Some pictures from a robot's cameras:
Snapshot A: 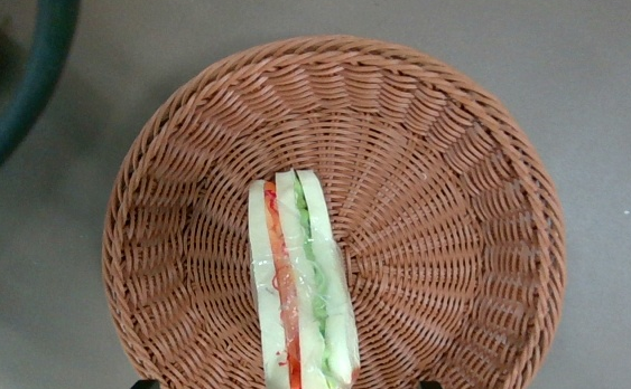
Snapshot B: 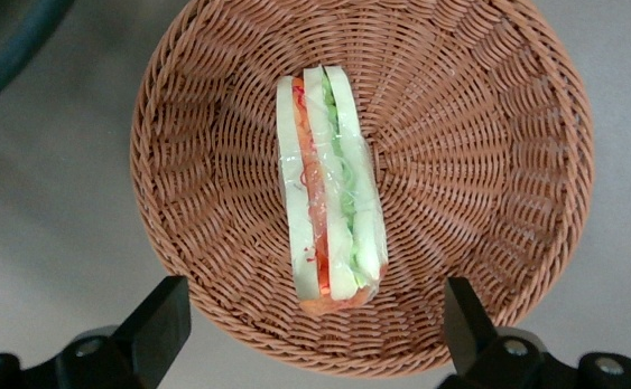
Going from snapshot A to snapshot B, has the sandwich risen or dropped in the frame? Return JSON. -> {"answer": "risen"}
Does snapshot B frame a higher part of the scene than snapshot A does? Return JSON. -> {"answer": "no"}
